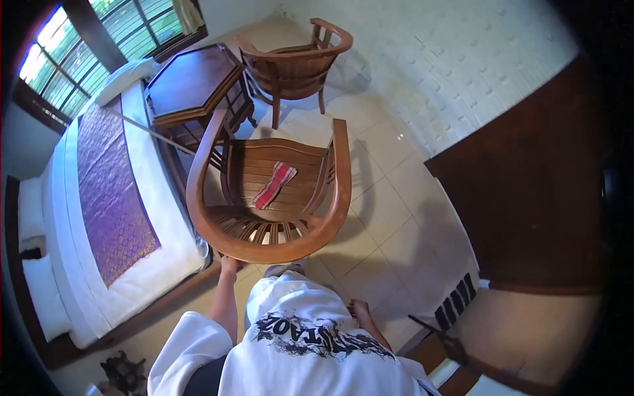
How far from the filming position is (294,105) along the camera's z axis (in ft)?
4.95

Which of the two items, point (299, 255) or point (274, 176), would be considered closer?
point (299, 255)

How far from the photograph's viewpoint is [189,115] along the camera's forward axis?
80.9 centimetres

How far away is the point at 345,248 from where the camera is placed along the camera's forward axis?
134.1cm

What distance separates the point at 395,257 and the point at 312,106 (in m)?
1.35

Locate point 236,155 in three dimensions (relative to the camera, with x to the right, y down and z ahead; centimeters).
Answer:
(-33.5, -22.2, 96.0)

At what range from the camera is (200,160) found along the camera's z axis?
662mm

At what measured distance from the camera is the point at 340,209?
2.115ft

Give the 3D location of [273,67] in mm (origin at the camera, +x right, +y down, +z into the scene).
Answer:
(-149, -669, 861)

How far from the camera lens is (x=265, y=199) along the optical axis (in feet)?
3.17

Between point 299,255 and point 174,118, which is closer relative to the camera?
point 299,255

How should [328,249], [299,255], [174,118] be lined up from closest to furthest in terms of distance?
[299,255] → [174,118] → [328,249]

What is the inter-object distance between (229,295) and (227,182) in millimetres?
575

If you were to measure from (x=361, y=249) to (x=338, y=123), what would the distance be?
2.979 feet

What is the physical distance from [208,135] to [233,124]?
0.42m

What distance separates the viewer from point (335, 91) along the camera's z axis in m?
1.50

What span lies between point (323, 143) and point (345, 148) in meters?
0.79

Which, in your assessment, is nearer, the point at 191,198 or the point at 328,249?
the point at 191,198

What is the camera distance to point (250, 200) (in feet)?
3.24

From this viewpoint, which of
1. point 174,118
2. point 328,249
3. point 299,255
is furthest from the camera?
point 328,249

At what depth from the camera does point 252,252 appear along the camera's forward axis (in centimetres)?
56.5

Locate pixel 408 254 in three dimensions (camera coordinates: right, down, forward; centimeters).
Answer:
(78.7, 41.0, 132.5)

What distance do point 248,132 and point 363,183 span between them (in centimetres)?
90.9
